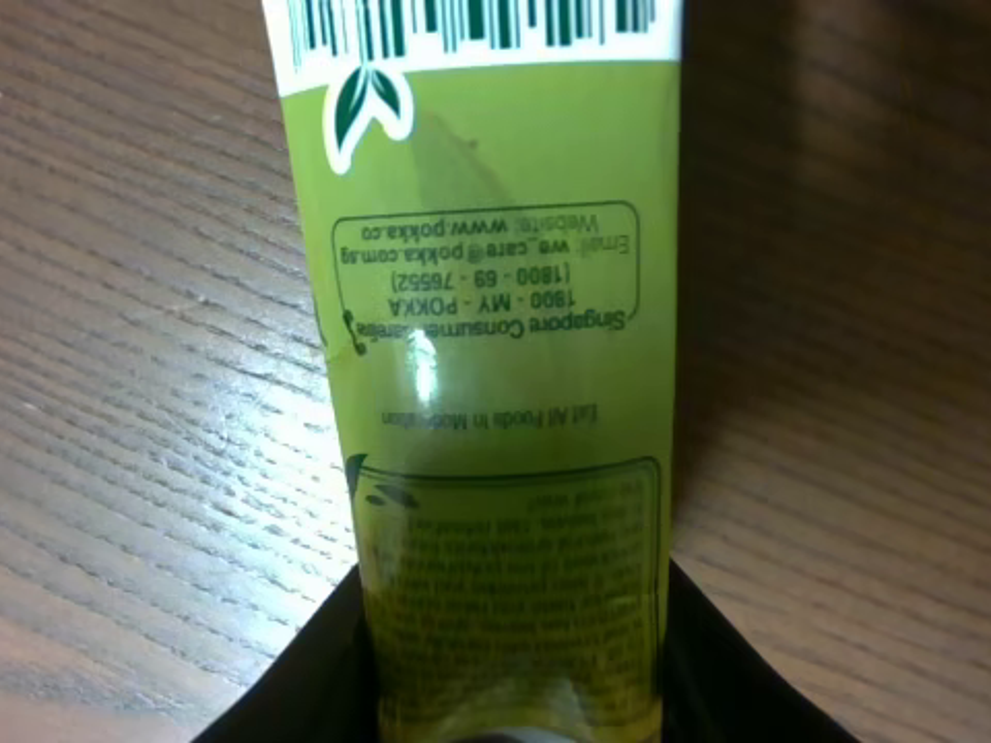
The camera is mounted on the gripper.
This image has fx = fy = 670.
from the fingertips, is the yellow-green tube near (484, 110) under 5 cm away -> nope
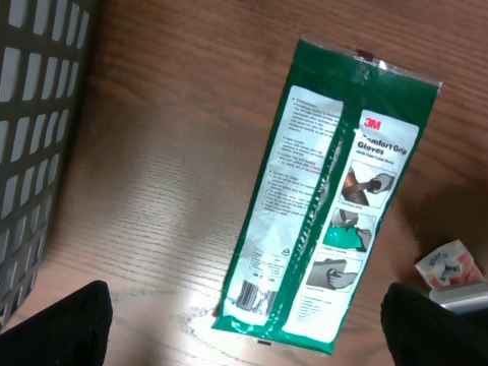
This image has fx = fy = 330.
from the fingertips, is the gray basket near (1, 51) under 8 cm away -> nope
